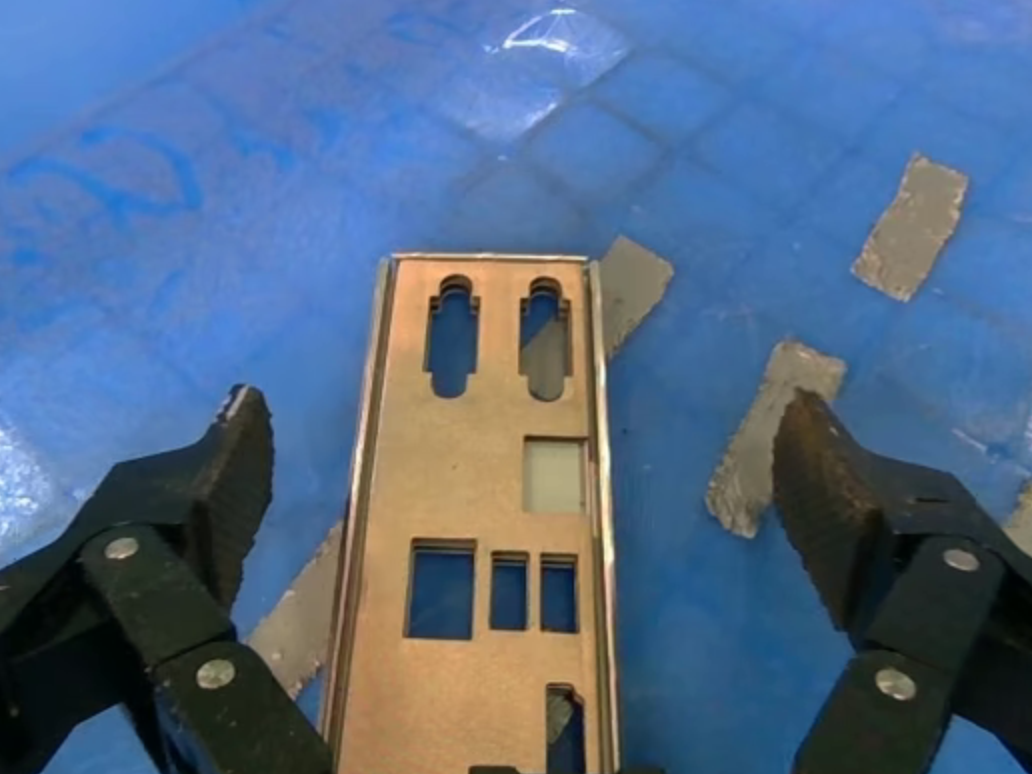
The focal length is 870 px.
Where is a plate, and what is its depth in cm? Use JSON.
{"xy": [485, 527], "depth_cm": 15.8}
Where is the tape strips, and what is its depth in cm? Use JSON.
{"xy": [913, 225], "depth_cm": 20.3}
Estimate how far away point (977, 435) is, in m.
0.172
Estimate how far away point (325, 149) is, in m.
0.224
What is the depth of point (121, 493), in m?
0.124
